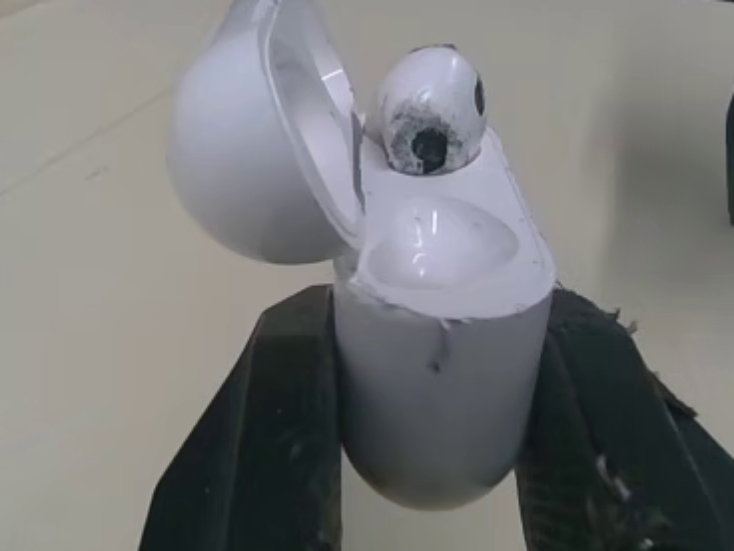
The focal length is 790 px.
Q1. i need the depth for pixel (595, 180)
(in metres)
A1. 0.311 metres

Q2. Guess how far pixel (375, 318) is from the lens. (in metres)
A2. 0.069 metres

Q3. Roughly how much farther back than pixel (330, 90) is pixel (593, 284)? (in metres)
A3. 0.180 metres

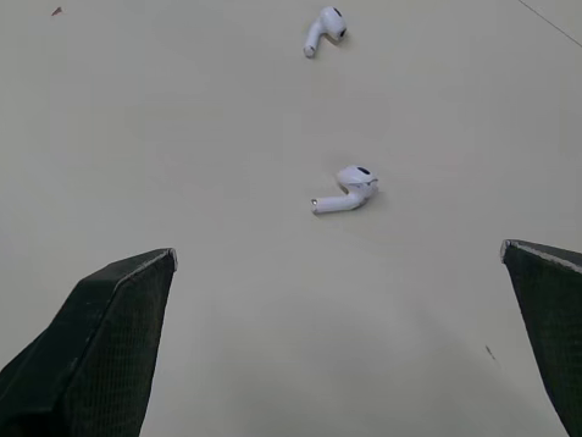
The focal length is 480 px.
Q4. i need the depth for pixel (115, 357)
(in metres)
A4. 0.070 metres

Q5. Guess how far pixel (561, 404) is from the lens. (in metres)
A5. 0.080 metres

Q6. Roughly how much farther back than pixel (578, 327) is pixel (358, 38)? (in metres)
A6. 0.182 metres

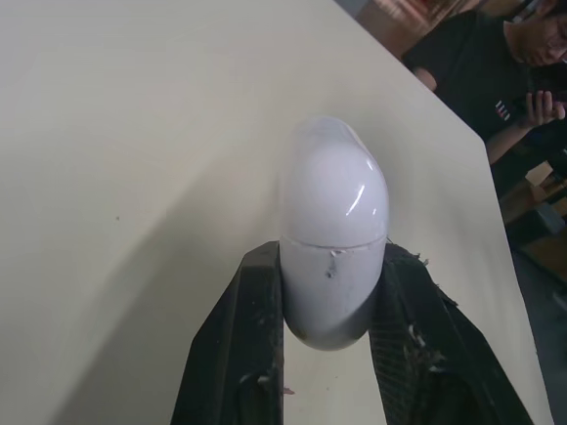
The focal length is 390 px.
Q7. i need the depth for pixel (329, 292)
(in metres)
A7. 0.069 metres

Q8. Guess how far pixel (221, 331) is from the lens. (in metres)
A8. 0.063 metres

Q9. Roughly how much farther back than pixel (184, 195) is pixel (540, 48)? (in metres)
A9. 0.786 metres

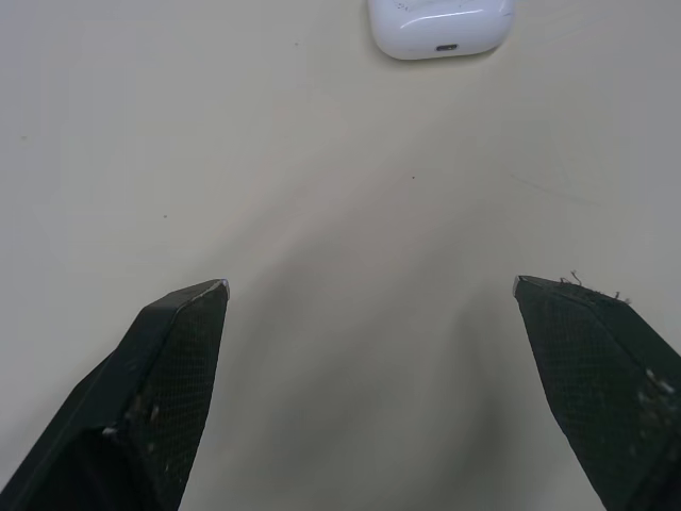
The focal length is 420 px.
Q10. i need the depth for pixel (590, 350)
(in metres)
A10. 0.073 metres

Q11. Guess how far pixel (350, 234) is from the lens. (in metres)
A11. 0.132 metres

Q12. Roughly how much farther back than pixel (621, 328) is pixel (427, 375)? (in metres)
A12. 0.047 metres

